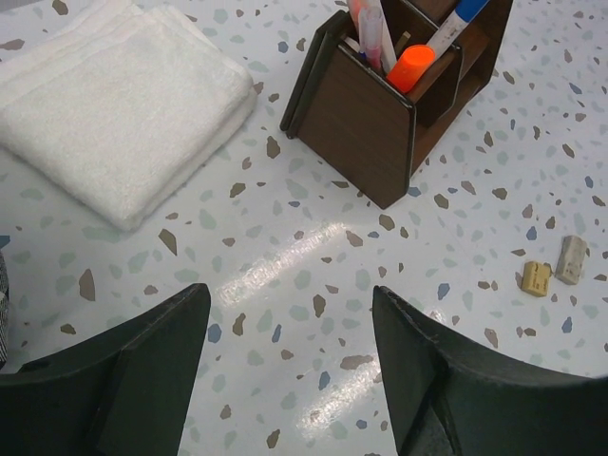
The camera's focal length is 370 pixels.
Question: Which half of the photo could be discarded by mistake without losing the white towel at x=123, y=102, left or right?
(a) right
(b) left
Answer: (a)

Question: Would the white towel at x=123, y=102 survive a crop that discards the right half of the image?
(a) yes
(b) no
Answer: (a)

